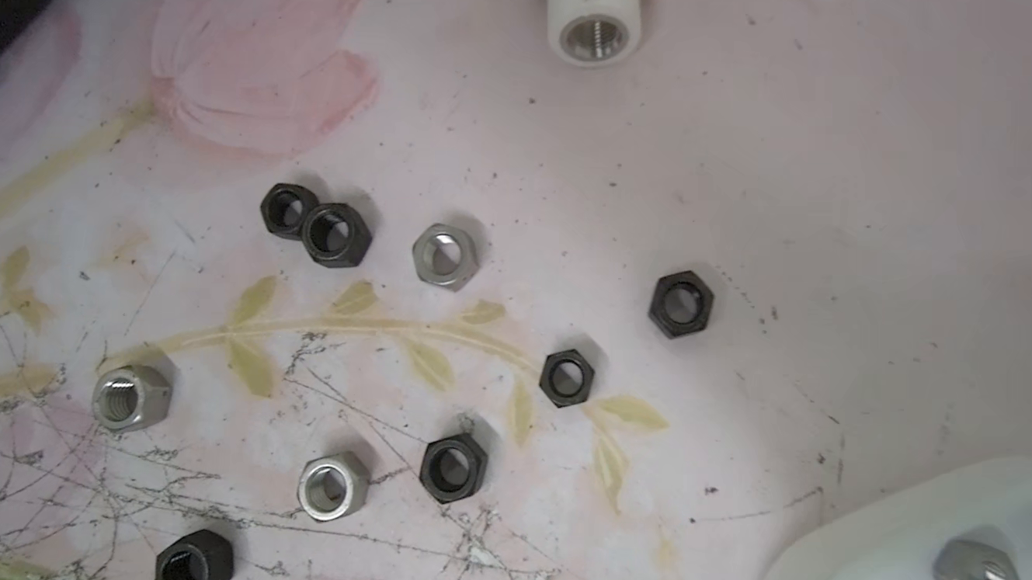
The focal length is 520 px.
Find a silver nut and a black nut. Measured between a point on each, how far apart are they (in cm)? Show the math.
Silver nut: pixel (130, 396), depth ≈ 22.8 cm
Black nut: pixel (192, 564), depth ≈ 22.1 cm
Offset in the image plane ≈ 7.3 cm
Depth offset = 22.8 - 22.1 = 0.7 cm
Total distance = sqrt(offset in the image plane^2 + depth offset^2) = sqrt(7.3^2 + 0.7^2) = 7.3 cm
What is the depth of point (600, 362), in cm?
22.5
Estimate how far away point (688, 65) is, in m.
0.239
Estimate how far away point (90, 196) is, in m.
0.243
